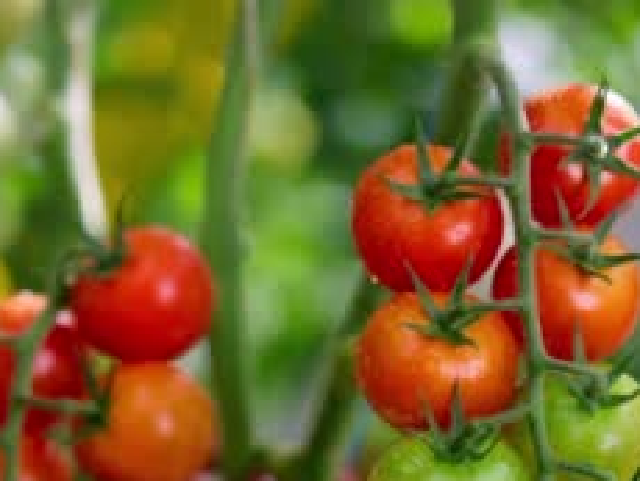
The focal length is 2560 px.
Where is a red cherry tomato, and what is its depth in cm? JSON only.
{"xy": [580, 301], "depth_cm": 44.8}
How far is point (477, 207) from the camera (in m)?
0.45
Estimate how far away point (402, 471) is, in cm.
45.0
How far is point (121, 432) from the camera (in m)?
0.53
